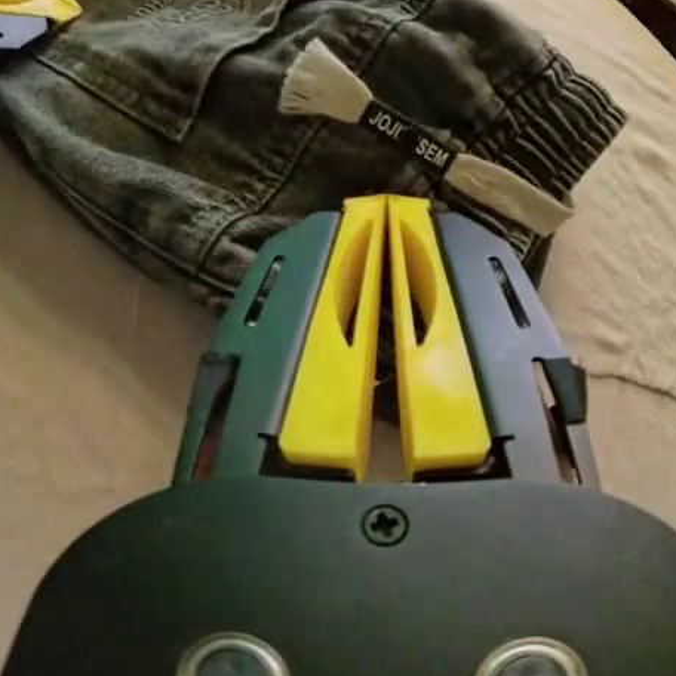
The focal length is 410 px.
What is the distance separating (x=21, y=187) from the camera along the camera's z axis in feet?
0.568

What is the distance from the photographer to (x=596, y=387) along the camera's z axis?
203mm

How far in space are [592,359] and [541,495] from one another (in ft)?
0.614

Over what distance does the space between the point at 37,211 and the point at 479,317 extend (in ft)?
0.685

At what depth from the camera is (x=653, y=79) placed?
271 mm

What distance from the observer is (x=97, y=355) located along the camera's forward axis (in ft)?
0.557

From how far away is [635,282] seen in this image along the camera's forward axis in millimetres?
220

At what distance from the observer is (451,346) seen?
3.10 inches

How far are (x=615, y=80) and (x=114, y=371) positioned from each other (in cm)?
41.6

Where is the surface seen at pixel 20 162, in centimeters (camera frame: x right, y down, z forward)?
(-17.5, -7.9, 17.4)

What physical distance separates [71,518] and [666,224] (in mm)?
389

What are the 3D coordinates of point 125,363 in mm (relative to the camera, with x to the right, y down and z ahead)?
(-91, 15, 172)

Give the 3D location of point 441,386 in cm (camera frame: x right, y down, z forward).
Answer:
(1.8, 0.9, 7.4)

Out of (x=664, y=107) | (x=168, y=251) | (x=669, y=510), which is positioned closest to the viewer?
(x=168, y=251)

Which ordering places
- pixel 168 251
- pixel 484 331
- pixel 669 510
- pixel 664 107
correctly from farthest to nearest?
pixel 664 107, pixel 669 510, pixel 168 251, pixel 484 331

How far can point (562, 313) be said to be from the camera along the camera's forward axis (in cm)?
20.8

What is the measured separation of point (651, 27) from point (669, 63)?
99 millimetres

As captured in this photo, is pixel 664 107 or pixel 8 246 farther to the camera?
pixel 664 107

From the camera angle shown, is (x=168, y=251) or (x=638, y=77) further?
(x=638, y=77)

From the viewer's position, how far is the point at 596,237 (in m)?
0.221

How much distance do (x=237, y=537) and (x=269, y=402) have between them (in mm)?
25

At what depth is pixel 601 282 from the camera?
0.216 metres
